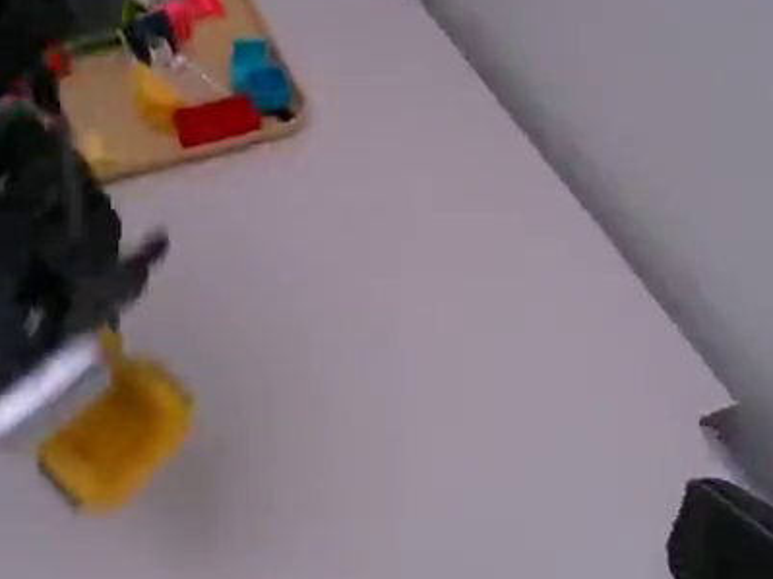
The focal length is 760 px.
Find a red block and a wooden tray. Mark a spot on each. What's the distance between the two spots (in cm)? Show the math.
Red block: at (233, 115), depth ~ 60.3 cm
Wooden tray: at (99, 93), depth ~ 65.7 cm
Gap in the image plane ~ 12.5 cm
Depth gap = 65.7 - 60.3 = 5.4 cm
Total distance = sqrt(gap in the image plane**2 + depth gap**2) = sqrt(12.5**2 + 5.4**2) = 13.6 cm
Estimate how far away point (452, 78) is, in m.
0.658
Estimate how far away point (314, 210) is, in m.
0.561
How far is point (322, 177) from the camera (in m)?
0.582
